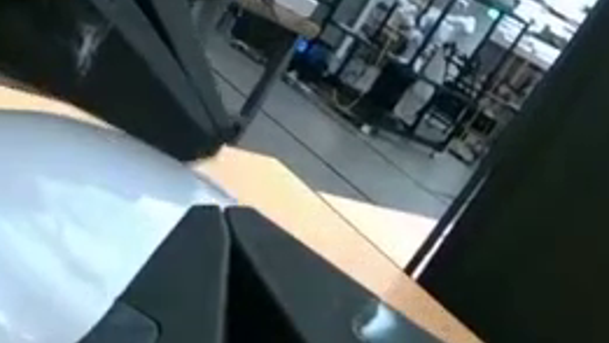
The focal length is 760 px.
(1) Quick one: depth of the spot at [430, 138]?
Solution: 5.72 metres
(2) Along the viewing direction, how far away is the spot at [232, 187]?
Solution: 1.23 metres
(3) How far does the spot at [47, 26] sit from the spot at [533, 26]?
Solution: 5.65 metres
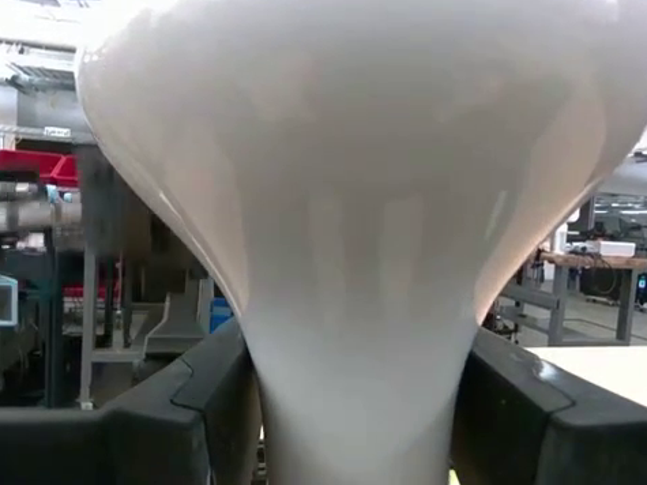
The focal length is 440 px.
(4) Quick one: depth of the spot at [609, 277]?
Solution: 3.32 metres
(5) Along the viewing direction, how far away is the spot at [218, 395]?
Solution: 0.06 metres
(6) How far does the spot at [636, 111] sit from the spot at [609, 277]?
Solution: 3.87 metres
